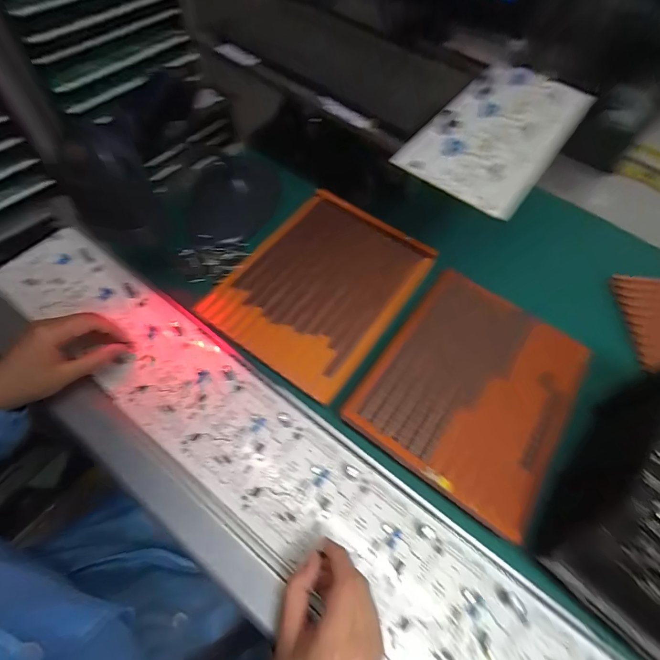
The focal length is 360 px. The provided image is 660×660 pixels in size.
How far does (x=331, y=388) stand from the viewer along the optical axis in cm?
37.4

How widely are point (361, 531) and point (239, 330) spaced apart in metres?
0.237

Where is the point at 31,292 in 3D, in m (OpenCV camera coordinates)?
(-0.375, -0.046, 0.455)

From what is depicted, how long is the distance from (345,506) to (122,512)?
13.09 inches

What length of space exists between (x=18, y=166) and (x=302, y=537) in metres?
0.601

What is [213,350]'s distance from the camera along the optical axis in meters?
0.424

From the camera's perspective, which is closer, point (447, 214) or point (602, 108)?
point (447, 214)

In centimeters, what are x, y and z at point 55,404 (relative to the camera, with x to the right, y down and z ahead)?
(-28.0, 7.6, 36.9)

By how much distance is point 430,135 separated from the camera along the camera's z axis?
363mm

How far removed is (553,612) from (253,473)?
0.972ft

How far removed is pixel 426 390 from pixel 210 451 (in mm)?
230

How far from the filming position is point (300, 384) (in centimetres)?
37.6

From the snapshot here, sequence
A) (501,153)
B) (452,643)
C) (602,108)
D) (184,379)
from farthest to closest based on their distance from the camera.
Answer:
(602,108) > (184,379) > (501,153) > (452,643)

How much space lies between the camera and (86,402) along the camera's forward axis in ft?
1.239

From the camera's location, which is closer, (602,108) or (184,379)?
(184,379)

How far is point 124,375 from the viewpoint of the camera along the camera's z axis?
40.4 cm

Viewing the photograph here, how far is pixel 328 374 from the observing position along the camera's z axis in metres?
0.378

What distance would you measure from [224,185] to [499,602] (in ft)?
1.870

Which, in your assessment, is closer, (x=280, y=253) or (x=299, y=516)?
(x=299, y=516)

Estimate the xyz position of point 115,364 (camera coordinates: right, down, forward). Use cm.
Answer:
(-24.2, 3.9, 40.8)

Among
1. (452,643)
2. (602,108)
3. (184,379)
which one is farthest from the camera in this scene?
(602,108)

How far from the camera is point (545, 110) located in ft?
1.308

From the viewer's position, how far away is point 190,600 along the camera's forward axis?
1.241ft
